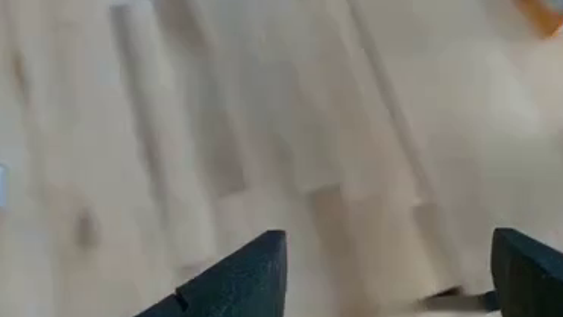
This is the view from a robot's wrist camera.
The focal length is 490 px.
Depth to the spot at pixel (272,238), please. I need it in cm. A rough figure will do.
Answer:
Close to 10 centimeters.
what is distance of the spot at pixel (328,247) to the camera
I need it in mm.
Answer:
Depth: 450 millimeters.
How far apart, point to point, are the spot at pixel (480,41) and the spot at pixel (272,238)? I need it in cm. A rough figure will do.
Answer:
Looks like 29 centimeters.
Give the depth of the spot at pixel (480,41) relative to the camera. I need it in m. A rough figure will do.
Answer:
The spot at pixel (480,41) sits about 0.34 meters away.
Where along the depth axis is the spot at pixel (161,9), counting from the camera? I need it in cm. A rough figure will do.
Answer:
Somewhere near 53 centimeters.
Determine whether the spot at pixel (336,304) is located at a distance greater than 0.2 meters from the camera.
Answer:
yes
